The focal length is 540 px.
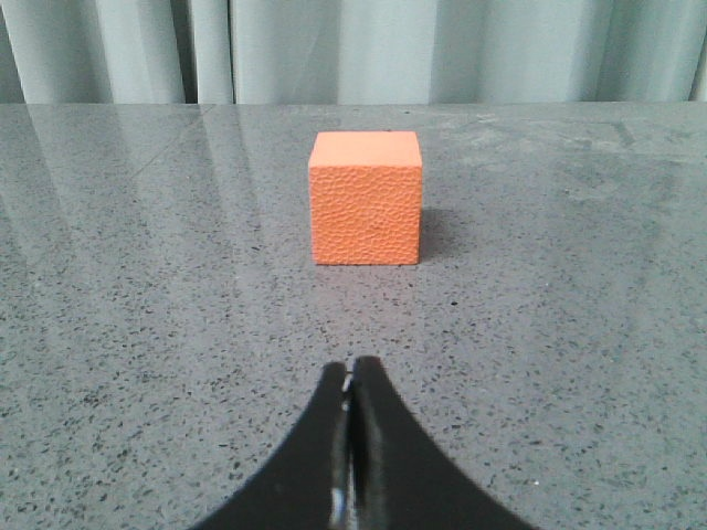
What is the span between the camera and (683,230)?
34.6 cm

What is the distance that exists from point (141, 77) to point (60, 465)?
545 millimetres

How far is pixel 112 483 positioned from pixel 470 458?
12.3 cm

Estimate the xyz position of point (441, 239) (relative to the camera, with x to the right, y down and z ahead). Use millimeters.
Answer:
(57, -8, 340)

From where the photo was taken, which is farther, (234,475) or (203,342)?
(203,342)

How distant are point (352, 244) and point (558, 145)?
0.940ft

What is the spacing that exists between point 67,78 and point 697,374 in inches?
27.62

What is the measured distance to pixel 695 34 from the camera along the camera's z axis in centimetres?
60.4

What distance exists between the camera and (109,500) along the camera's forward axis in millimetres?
180

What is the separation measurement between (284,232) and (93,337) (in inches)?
5.22

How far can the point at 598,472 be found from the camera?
18.7cm

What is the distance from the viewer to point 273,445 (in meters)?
0.20

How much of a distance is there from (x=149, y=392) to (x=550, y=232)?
0.824ft

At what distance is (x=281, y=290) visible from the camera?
0.29 m

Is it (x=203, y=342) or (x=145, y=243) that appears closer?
(x=203, y=342)

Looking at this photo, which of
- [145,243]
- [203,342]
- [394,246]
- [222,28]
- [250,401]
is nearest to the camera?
[250,401]

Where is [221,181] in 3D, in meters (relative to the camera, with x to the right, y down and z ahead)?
(-0.101, -0.056, 0.430)

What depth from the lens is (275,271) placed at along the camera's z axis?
30.9 cm

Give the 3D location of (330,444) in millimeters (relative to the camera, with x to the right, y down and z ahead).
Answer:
(-3, 28, 81)

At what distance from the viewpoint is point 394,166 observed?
28.3 centimetres

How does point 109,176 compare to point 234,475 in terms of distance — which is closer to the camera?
point 234,475

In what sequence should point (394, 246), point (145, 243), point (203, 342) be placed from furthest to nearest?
point (145, 243) → point (394, 246) → point (203, 342)

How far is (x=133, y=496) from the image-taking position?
18.1cm
